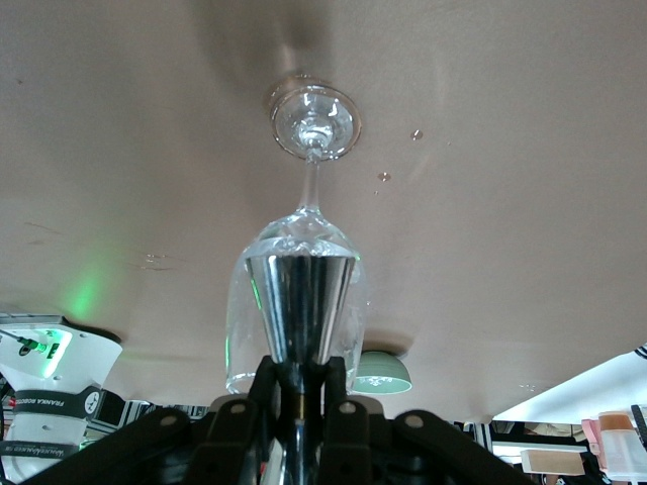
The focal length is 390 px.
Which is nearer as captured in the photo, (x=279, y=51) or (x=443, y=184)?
(x=279, y=51)

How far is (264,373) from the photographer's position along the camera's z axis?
5.72 inches

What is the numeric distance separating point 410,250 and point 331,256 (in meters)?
0.321

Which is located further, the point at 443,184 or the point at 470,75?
the point at 443,184

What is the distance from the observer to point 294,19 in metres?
0.232

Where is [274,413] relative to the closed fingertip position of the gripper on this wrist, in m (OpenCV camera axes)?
(-0.008, -0.003, -0.027)

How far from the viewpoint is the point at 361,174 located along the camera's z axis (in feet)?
1.116

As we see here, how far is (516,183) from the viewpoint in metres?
0.338

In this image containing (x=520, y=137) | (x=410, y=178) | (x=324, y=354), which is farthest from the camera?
(x=410, y=178)

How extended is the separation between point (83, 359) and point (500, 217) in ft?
2.354

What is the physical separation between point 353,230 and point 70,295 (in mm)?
466

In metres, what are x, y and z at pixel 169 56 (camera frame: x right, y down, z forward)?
(-0.103, -0.125, 0.256)

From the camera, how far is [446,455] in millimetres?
96

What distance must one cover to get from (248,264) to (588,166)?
308 millimetres

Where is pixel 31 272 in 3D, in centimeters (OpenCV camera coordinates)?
(-40.5, 3.5, 53.3)

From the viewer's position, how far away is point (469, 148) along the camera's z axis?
30.8 centimetres

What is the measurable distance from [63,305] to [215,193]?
1.438ft

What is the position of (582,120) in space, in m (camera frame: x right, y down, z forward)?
(0.185, -0.091, 0.280)

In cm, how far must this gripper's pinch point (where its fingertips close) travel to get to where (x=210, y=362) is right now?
76.2

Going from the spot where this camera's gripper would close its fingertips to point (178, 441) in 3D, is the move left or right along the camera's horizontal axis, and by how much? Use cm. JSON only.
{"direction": "left", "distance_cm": 3.0}

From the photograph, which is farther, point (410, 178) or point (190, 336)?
point (190, 336)

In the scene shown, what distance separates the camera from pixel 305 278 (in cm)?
12.7

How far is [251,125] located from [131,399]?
1.302m

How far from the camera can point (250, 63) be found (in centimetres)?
25.7

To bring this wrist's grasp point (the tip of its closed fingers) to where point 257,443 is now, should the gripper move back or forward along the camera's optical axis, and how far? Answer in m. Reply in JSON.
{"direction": "back", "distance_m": 0.053}

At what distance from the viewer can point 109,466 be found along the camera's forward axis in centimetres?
9.2

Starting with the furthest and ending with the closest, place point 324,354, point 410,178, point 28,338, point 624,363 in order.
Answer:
point 624,363
point 28,338
point 410,178
point 324,354
